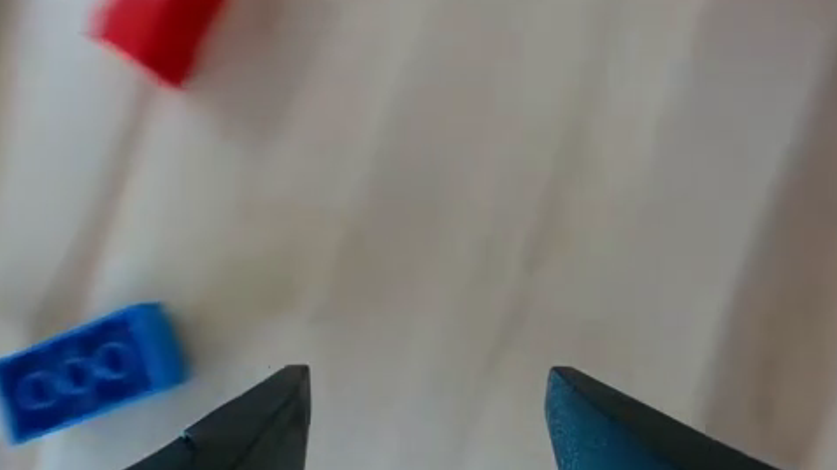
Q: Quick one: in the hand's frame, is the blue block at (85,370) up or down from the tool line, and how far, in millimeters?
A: Move the gripper 40 mm down.
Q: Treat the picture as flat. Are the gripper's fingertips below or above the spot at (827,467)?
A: In the picture, the gripper's fingertips are above the spot at (827,467).
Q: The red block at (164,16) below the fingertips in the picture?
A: No.
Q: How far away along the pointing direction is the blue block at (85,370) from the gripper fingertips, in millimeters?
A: Something like 87 mm.
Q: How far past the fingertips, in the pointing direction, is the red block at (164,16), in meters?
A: Estimated 0.113 m.
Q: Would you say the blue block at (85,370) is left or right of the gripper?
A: The blue block at (85,370)? left.
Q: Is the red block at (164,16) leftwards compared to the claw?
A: yes
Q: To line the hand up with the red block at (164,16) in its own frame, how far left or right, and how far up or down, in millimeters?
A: Move 85 mm left and 79 mm up.
